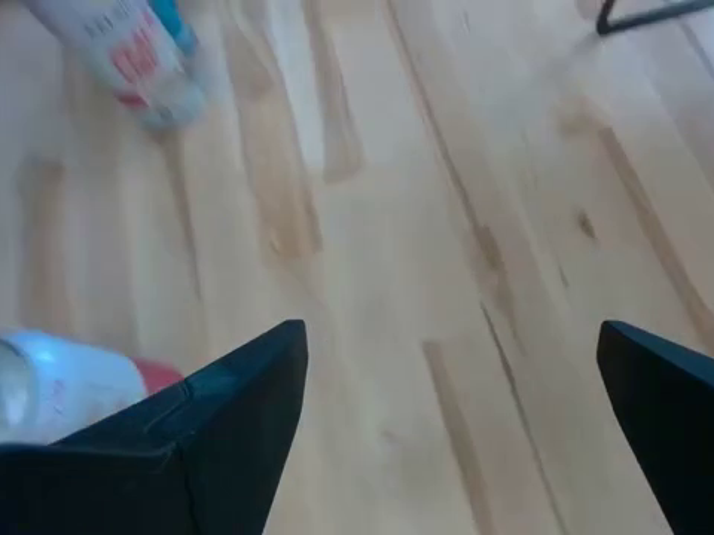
how much distance between gripper fingers and the can at (37,384)
Spell it out. -> Eighteen centimetres
